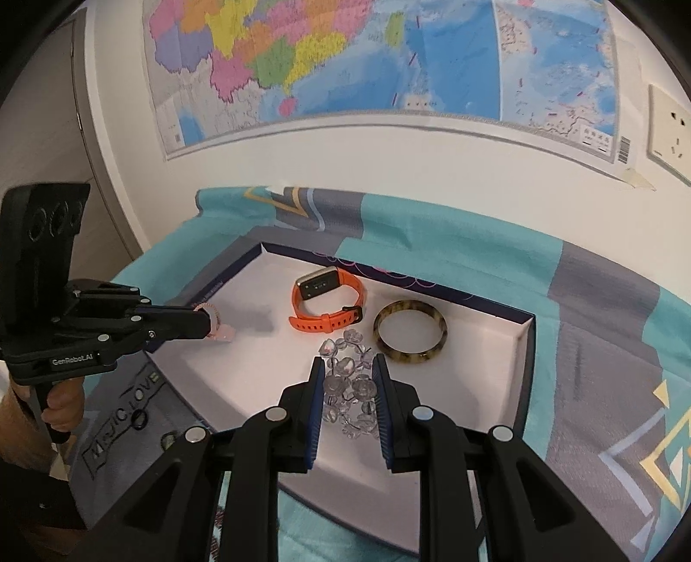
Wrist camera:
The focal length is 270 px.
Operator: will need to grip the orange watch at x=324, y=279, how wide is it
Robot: Looks like 66 millimetres.
